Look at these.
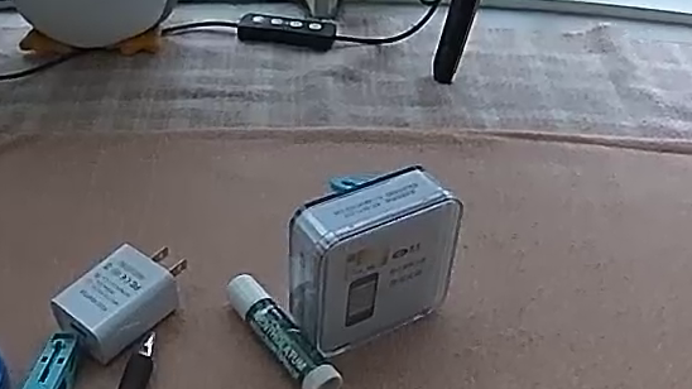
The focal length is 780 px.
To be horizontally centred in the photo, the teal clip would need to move right.
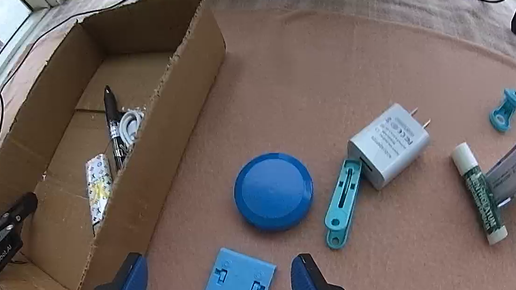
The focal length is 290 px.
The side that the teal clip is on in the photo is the right.
